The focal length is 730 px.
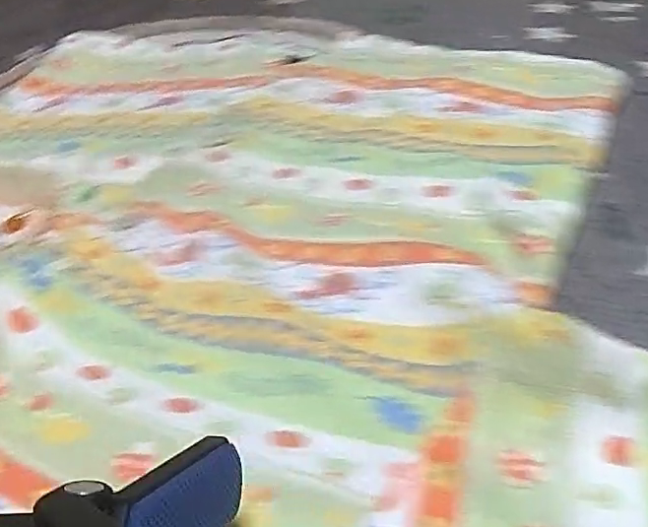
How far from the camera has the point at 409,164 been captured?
0.29m

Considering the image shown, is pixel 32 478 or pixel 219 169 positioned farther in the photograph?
pixel 219 169

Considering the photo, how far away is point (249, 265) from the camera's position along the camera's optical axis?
0.837 feet

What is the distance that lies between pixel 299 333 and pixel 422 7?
283mm

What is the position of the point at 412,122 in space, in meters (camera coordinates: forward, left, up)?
(0.317, -0.038, 0.062)

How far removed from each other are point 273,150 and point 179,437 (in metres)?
0.16

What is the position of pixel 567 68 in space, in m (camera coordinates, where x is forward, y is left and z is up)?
(0.328, -0.114, 0.094)

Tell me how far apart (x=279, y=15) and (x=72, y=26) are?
0.16 meters

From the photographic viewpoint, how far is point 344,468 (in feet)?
0.59

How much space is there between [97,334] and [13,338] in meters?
0.03

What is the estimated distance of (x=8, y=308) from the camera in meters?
0.23

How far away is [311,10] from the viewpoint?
443mm

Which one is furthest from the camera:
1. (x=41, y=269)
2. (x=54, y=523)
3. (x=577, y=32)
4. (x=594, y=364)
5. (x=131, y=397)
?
(x=577, y=32)

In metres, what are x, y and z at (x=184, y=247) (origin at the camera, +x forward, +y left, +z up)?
(0.268, 0.052, 0.006)

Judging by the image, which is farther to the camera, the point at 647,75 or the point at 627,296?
the point at 647,75

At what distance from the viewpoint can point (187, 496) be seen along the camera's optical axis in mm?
110

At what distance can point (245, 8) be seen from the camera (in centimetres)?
46.2

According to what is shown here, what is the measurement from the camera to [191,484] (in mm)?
111

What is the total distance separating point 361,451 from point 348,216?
0.356ft

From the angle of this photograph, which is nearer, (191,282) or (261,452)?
(261,452)

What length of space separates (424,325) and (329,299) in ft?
0.11

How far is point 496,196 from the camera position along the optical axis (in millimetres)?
259

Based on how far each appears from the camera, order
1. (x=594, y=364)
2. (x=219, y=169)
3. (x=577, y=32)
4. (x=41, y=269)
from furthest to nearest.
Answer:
(x=577, y=32)
(x=219, y=169)
(x=41, y=269)
(x=594, y=364)
